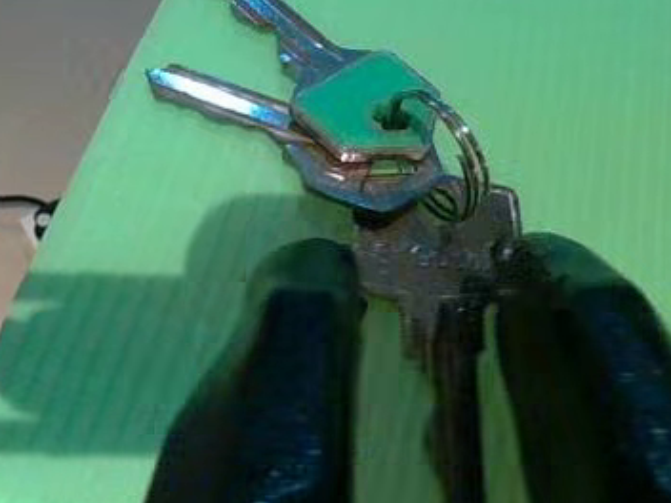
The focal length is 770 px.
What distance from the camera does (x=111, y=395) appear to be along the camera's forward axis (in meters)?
0.111

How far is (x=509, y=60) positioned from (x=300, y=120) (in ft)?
0.135

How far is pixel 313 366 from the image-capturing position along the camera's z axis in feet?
0.232

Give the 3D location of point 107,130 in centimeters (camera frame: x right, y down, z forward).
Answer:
(-3.4, -1.8, 11.7)

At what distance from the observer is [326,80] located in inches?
4.76

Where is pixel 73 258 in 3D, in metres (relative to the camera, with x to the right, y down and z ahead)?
(-0.038, 0.001, 0.116)

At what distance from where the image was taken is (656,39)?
0.466ft

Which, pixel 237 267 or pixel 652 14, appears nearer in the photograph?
pixel 237 267

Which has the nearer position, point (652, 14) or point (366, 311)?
point (366, 311)

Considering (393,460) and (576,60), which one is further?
(576,60)

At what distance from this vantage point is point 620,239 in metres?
0.121

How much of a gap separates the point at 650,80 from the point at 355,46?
0.055 meters

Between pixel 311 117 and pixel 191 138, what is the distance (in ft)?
0.064

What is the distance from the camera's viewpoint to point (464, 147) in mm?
127

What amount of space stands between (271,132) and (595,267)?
5.5 centimetres

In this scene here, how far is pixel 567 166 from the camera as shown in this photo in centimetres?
12.5

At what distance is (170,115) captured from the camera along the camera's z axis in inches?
4.73

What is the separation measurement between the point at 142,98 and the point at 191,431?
0.212 ft

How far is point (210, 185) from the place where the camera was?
0.122 meters

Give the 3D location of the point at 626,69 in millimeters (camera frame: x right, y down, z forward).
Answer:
(53, -33, 137)

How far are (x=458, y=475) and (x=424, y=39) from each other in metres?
0.071
